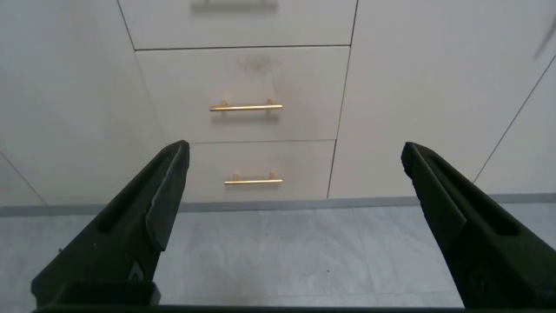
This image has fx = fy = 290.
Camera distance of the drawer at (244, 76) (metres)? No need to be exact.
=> 0.60
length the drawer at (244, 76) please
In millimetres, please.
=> 420
